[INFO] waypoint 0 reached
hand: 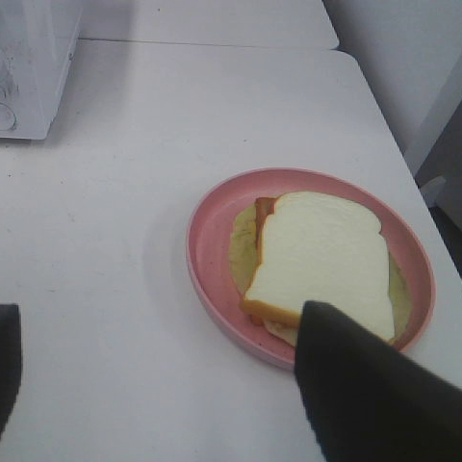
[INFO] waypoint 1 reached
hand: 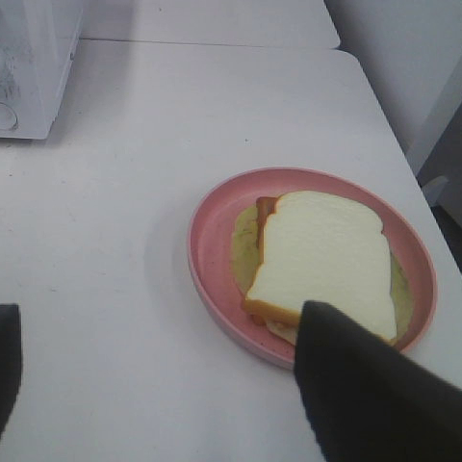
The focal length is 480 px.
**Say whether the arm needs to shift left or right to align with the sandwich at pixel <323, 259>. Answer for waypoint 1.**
Hmm, right.

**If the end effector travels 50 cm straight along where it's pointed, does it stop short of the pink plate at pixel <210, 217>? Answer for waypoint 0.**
No.

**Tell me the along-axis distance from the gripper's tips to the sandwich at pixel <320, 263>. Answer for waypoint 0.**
24.0 cm forward.

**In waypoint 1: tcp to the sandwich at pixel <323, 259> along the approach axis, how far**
About 24.2 cm, forward only.

